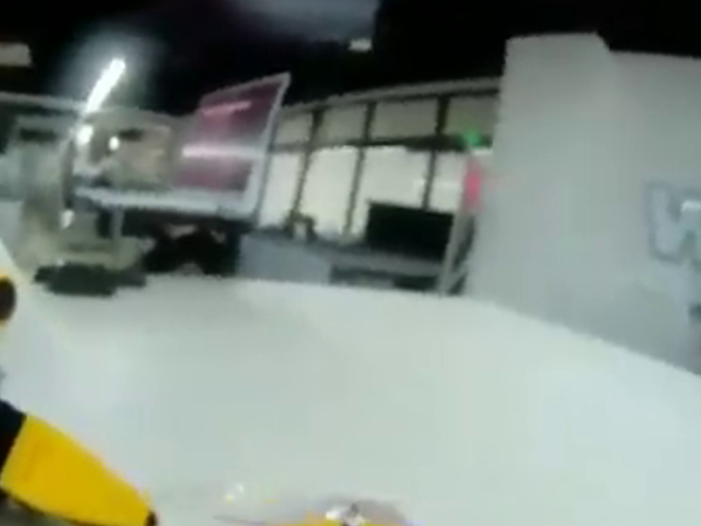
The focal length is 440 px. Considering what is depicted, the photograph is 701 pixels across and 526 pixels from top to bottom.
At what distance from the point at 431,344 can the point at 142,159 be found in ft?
15.39

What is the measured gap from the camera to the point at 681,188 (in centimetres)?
200.5

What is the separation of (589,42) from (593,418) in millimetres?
3045

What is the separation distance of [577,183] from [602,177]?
6.95 inches

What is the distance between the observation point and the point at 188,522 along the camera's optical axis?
0.526 feet

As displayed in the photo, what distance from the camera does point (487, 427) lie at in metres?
0.34

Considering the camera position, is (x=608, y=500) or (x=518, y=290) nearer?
(x=608, y=500)

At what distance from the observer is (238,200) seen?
28.53 inches

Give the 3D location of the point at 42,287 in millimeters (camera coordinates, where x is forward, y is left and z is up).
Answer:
(472, 399, -20)

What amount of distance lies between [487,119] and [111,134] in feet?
12.77

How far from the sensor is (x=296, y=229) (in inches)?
109.20

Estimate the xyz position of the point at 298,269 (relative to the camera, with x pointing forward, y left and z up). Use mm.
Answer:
(2572, 303, -35)

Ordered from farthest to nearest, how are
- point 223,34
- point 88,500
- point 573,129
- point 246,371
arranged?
point 573,129, point 223,34, point 246,371, point 88,500

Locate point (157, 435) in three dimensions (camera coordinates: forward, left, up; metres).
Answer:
(0.228, 0.115, -0.100)

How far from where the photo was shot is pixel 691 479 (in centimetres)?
27.3

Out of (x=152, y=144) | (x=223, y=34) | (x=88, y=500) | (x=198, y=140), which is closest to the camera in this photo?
(x=88, y=500)

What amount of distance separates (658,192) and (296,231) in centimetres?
225.0

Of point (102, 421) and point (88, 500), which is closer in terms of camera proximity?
point (88, 500)

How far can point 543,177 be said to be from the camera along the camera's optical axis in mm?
2693

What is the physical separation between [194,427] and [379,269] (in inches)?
99.09

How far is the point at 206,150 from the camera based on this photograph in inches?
33.74

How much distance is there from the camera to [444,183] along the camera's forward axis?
3.76 metres

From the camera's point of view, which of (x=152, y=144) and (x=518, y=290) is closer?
(x=518, y=290)
